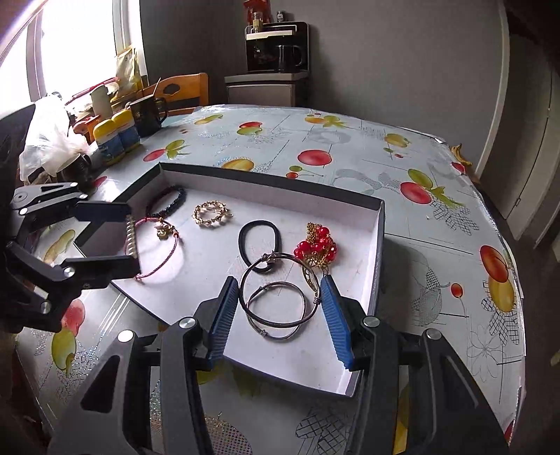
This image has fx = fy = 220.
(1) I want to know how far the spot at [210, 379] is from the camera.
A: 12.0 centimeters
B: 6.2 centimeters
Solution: A
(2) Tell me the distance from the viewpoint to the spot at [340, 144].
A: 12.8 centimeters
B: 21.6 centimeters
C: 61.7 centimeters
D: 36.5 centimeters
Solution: D
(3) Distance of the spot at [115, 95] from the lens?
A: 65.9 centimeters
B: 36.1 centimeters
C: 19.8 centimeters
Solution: A
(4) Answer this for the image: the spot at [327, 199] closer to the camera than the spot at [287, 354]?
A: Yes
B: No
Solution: B
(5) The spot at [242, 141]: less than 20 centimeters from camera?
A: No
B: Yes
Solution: A
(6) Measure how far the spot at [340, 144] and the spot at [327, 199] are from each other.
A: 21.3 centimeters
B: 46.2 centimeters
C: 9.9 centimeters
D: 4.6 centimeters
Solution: A
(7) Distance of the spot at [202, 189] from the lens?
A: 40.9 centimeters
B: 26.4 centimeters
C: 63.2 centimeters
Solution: B
